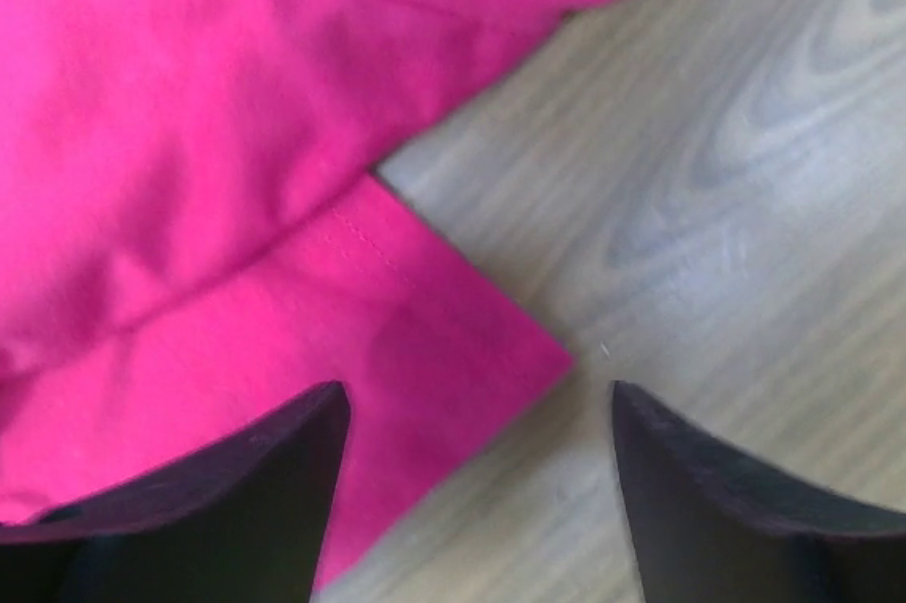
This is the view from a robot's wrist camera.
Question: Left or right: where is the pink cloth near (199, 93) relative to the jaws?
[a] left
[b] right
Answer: [a]

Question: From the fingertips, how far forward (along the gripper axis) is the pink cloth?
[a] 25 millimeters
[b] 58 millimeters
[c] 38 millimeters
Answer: [b]

